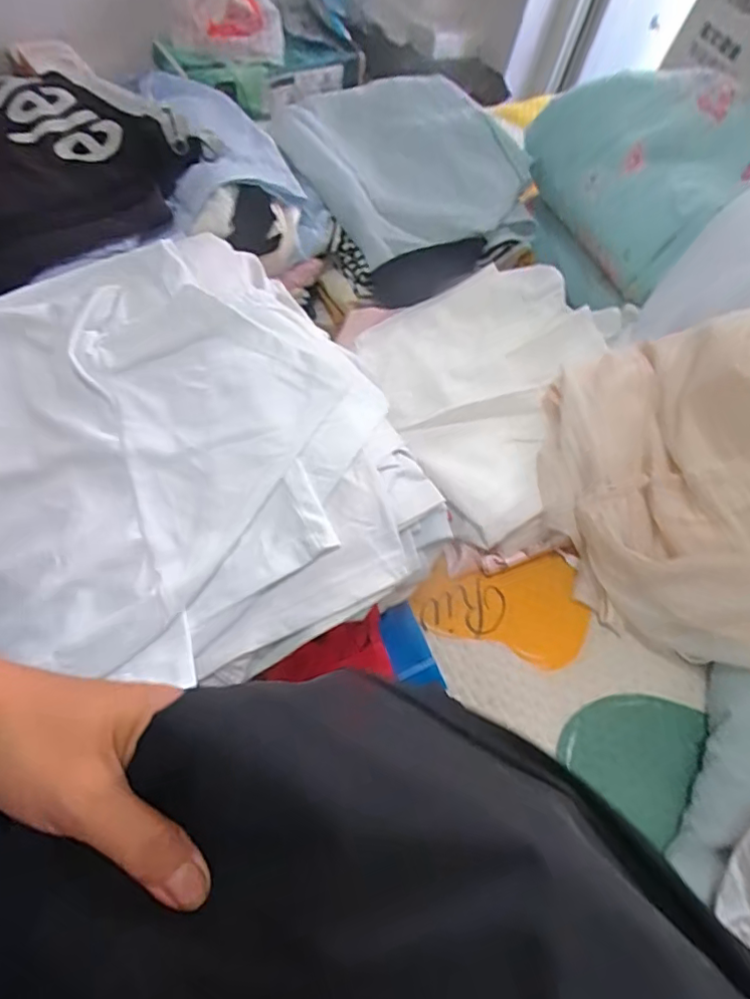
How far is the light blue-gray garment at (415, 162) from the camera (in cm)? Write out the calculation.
Edge pixels: (310, 188), (520, 142)
True size ≈ 25.5 cm
Size in pixels = sqrt((520 - 310)^2 + (188 - 142)^2) = 215 px
Focal length ≈ 560 px
Depth = focal length * true size / size in pixels = 560 * 25.5 / 215 = 66.4 cm
